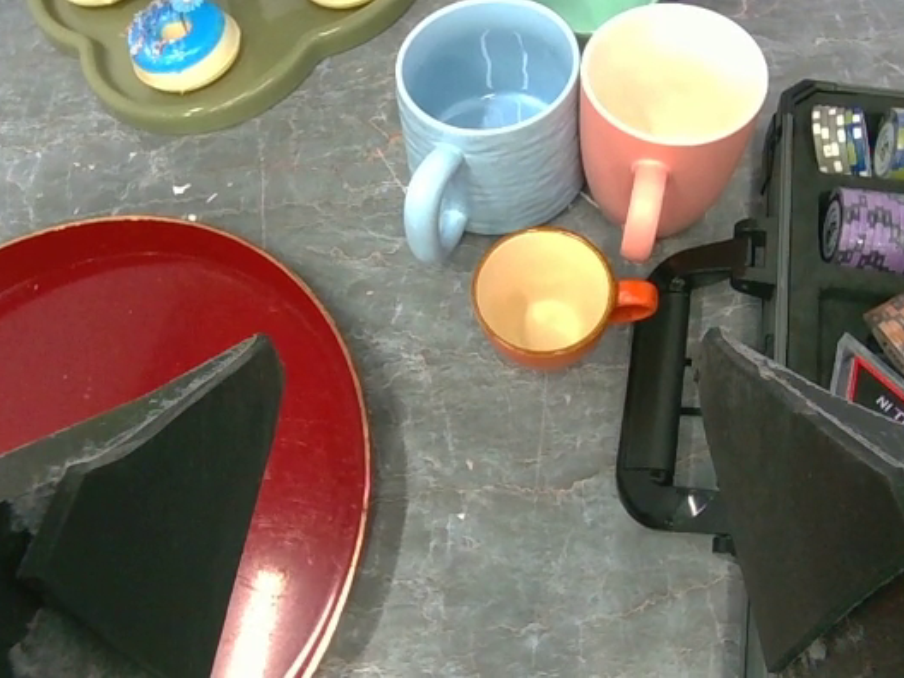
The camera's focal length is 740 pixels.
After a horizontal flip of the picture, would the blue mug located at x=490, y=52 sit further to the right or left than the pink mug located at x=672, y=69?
right
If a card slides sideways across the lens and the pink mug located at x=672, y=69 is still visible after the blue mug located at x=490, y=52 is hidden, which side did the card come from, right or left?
left
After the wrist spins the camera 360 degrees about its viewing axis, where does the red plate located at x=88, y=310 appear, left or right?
left
